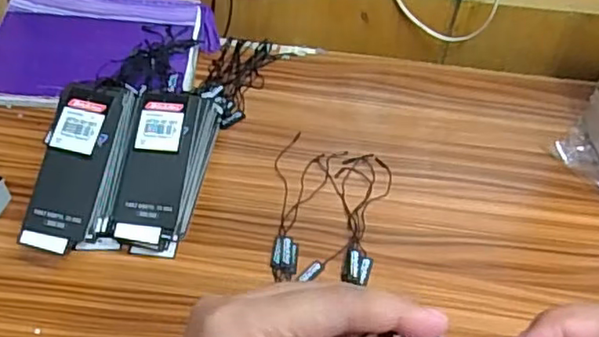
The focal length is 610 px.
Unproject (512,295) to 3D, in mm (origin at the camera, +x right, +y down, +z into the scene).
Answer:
(166, 99, 483)

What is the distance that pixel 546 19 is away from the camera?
64.4 cm

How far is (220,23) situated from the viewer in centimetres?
67.0

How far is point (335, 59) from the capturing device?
0.665 meters

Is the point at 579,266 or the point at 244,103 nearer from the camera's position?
the point at 579,266

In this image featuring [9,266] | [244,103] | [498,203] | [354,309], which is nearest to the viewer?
[354,309]

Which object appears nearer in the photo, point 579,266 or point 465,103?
point 579,266

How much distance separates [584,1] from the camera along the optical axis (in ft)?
2.146

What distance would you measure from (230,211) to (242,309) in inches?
12.57

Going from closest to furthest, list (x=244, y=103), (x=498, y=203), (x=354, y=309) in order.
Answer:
(x=354, y=309)
(x=498, y=203)
(x=244, y=103)

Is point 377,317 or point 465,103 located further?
point 465,103

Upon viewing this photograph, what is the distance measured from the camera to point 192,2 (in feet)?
2.180

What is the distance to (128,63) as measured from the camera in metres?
0.607

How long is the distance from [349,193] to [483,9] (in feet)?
0.865

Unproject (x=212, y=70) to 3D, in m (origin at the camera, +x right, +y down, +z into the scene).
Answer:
(-0.092, -0.102, 0.632)

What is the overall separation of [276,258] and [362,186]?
11.0 centimetres

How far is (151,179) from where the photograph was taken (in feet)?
1.568

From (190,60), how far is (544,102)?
0.372 meters

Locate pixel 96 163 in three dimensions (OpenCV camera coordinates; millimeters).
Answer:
(-155, -4, 464)

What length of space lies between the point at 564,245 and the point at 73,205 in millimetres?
400

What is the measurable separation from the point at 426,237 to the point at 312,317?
1.069 feet

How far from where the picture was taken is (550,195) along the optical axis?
553mm

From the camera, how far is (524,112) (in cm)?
62.0
